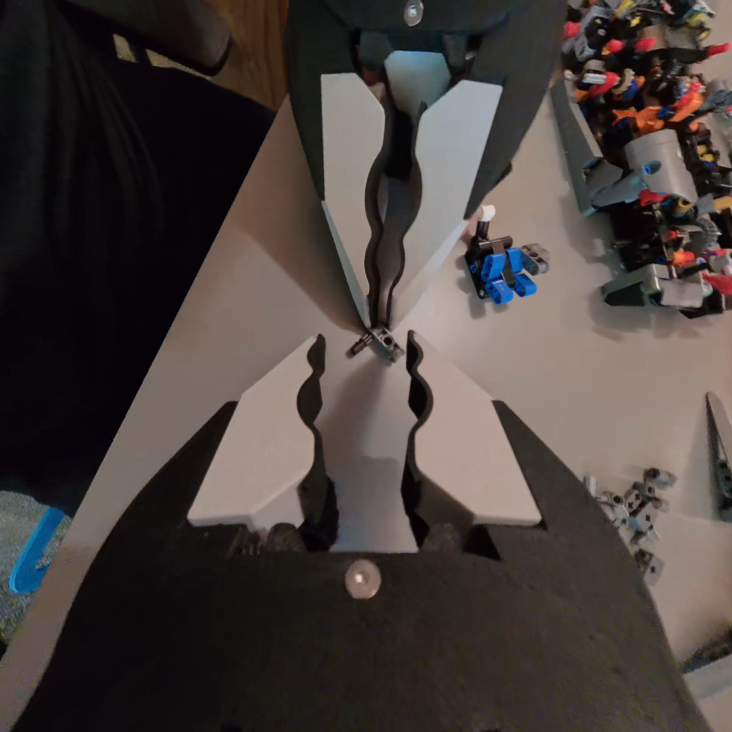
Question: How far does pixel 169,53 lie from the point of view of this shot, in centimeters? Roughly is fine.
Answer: 31 centimeters

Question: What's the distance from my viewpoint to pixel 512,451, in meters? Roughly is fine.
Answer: 0.08 meters

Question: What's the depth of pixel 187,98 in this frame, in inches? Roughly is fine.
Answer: 10 inches

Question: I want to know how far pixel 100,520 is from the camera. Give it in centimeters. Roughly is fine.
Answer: 13 centimeters

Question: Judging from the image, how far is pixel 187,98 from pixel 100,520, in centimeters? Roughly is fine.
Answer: 31 centimeters

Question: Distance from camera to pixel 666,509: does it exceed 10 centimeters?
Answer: Yes

